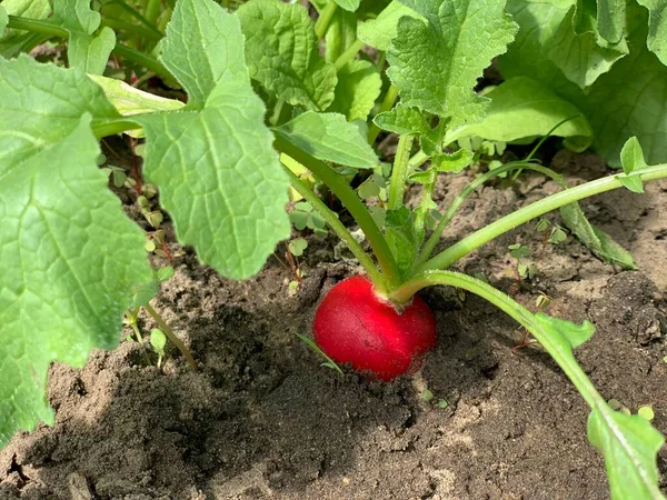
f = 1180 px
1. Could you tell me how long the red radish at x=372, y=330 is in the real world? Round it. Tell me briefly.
It's 4 cm long.
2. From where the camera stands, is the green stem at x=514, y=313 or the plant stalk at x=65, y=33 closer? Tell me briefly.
Closer: the green stem
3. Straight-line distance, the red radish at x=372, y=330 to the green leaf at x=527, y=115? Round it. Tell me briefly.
I'd say 10 cm.
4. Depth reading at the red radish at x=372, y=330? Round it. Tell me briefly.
Approximately 37 cm.
